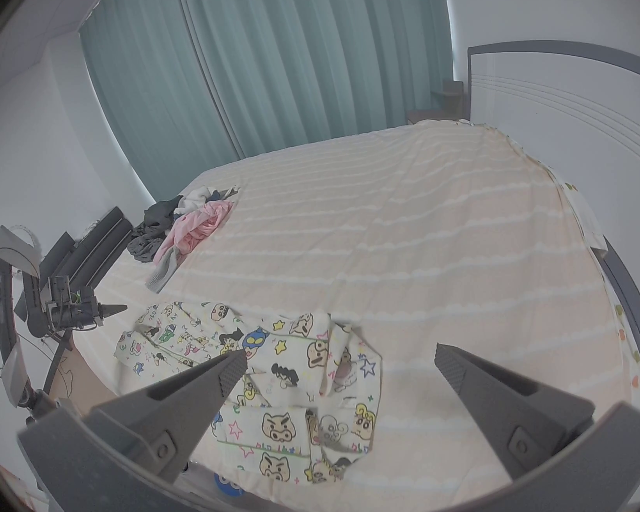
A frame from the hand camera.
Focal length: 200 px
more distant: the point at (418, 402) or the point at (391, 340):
The point at (391, 340).
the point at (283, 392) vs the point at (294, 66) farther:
The point at (294, 66).
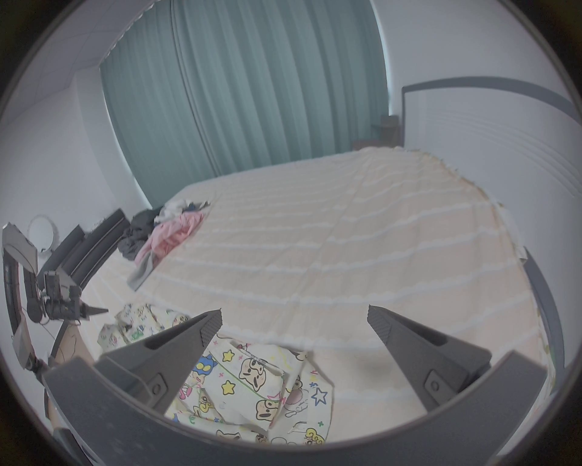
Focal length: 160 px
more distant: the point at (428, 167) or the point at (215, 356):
The point at (428, 167).
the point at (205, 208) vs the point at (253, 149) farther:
The point at (253, 149).
